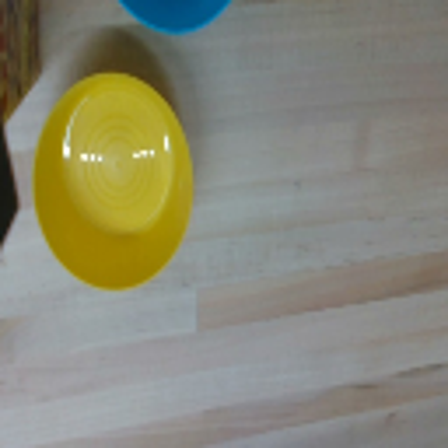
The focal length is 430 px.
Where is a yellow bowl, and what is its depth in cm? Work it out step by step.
Location: (113, 173)
Opposite edges: (36, 182), (190, 182)
Size in the image = 190 - 36 = 154 px
Physical size ≈ 11.3 cm
Depth = focal length × physical size / size in the image = 430 × 11.3 / 154 = 31.6 cm
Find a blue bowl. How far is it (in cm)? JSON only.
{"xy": [166, 15], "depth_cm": 30.2}
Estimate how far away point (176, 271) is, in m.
0.395
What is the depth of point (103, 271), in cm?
33.7
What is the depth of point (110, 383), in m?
0.416
